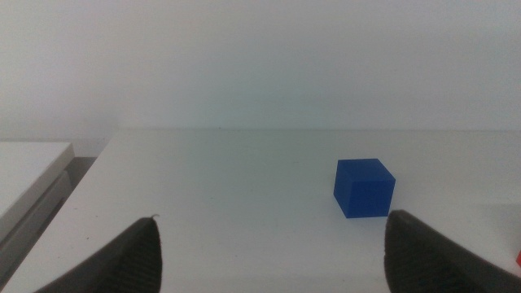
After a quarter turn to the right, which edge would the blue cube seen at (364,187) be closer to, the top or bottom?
bottom
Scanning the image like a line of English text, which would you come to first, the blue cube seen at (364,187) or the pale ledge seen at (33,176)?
the pale ledge
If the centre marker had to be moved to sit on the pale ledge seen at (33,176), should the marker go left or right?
left
